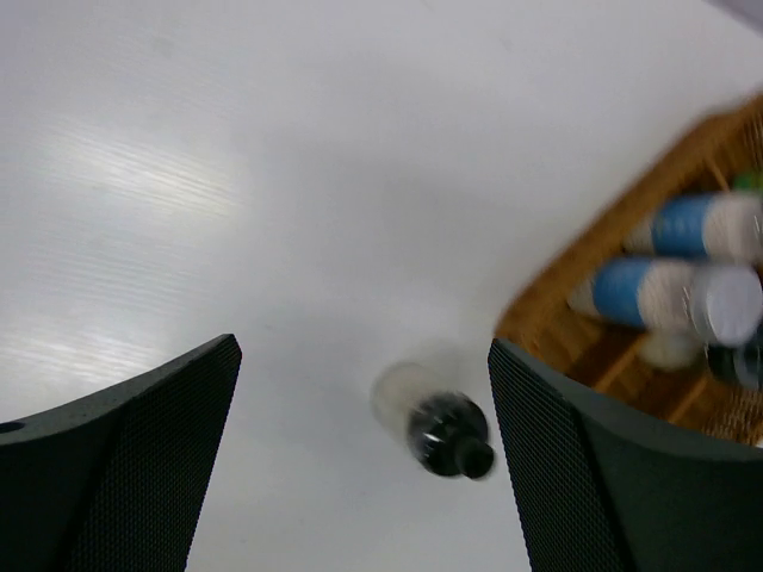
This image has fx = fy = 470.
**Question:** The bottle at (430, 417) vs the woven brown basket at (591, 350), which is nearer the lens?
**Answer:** The bottle is nearer.

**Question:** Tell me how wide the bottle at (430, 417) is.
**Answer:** Probably around 5.6 centimeters.

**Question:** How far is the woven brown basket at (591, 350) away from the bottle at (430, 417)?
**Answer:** Looks like 22.2 centimeters.

